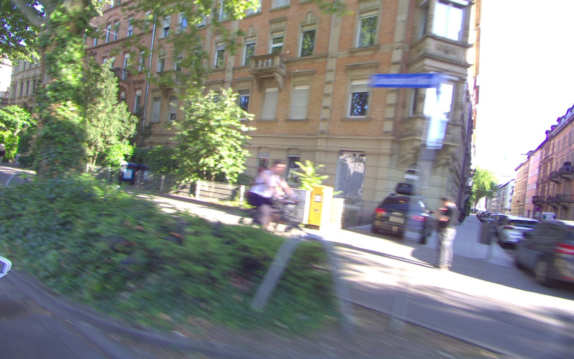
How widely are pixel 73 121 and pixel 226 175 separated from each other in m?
8.64

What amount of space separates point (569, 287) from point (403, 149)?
8.75m

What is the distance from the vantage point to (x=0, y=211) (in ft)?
16.0

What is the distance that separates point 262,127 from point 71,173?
13.2 m

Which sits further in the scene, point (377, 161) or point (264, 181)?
point (377, 161)

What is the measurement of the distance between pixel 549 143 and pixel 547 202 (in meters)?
14.4

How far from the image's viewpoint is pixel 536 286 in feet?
19.8

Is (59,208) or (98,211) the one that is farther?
(98,211)

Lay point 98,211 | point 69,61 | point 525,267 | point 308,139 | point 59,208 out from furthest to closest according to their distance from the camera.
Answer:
point 308,139 > point 525,267 > point 69,61 > point 98,211 > point 59,208

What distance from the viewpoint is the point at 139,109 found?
26192 mm

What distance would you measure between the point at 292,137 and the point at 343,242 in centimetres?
1079

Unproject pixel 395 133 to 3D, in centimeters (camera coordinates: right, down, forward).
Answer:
(526, -256, 1450)

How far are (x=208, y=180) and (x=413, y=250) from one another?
381 inches

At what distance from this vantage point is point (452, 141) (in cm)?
1362

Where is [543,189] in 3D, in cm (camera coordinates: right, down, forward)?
(4626, 35, 5353)

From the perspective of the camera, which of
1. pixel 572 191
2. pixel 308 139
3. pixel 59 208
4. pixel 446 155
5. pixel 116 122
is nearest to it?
pixel 59 208

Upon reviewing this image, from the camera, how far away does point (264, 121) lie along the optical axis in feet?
61.2

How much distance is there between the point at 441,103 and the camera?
2.84 meters

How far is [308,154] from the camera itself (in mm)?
16928

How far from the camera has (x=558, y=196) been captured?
39428mm

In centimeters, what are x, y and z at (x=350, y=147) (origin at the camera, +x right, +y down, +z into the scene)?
(324, -202, 1543)

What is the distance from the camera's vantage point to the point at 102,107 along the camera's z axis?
19.9 metres

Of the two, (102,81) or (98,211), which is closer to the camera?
(98,211)
